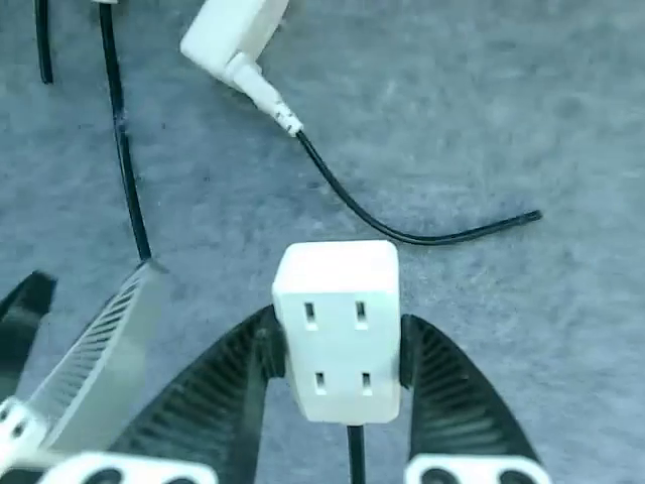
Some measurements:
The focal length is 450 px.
Sanity check: how long is the outlet block really?
Answer:
0.053 metres
What width must the gripper clear to close on the outlet block?
Answer:
0.030 metres
How far would I have to move to get from the outlet block at (335, 348) to the angled white plug at (233, 34) in a straight line?
Answer:
0.146 metres
